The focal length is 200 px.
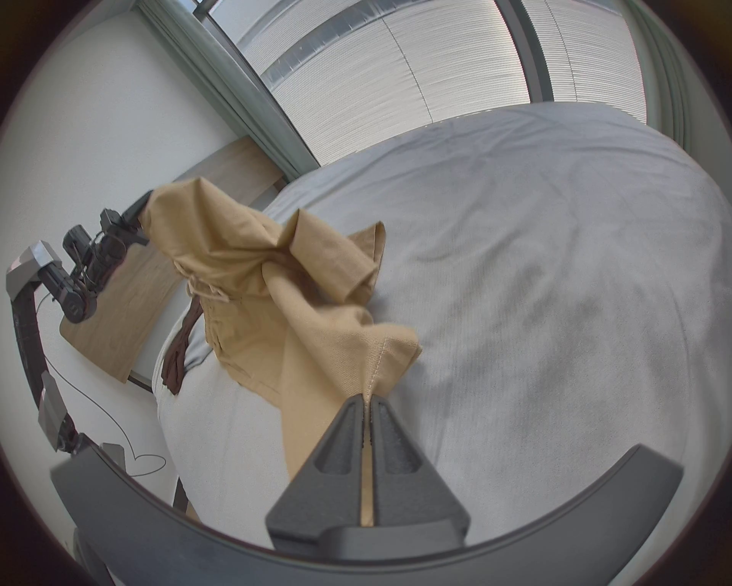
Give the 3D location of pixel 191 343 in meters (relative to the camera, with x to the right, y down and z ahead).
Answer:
(-0.432, 0.125, 0.384)

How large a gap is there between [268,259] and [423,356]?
184 mm

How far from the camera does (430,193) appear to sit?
312 millimetres

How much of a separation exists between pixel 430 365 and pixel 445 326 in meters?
0.037

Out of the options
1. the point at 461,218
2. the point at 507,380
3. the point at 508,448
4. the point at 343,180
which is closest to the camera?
the point at 508,448

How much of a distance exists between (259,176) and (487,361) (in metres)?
1.448

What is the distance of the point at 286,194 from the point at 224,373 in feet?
3.358

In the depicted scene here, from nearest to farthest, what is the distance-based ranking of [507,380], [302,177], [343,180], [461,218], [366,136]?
[507,380]
[461,218]
[343,180]
[366,136]
[302,177]

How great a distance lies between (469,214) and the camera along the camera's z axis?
0.234m

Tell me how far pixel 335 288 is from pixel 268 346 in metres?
0.159

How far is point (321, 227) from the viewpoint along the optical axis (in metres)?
0.169

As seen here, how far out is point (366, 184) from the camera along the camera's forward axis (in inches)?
18.93

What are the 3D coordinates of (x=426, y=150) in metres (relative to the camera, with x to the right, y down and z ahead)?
(0.172, -0.398, 0.466)

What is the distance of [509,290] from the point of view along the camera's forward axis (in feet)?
0.497

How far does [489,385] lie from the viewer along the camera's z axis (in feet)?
0.396

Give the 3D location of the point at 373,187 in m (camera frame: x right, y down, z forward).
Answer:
(0.019, -0.257, 0.445)

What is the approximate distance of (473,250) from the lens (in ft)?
0.646

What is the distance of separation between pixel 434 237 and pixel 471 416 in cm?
20.2

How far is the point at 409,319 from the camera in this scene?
0.190 meters

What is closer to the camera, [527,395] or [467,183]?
[527,395]

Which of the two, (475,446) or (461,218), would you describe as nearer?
(475,446)

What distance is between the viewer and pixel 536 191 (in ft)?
0.652

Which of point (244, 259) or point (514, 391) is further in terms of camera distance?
point (244, 259)
